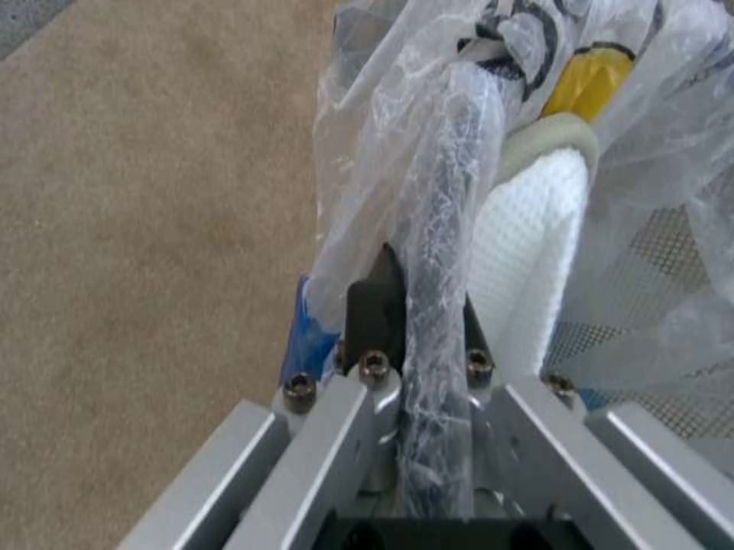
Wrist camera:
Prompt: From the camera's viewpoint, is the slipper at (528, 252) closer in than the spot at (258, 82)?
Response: yep

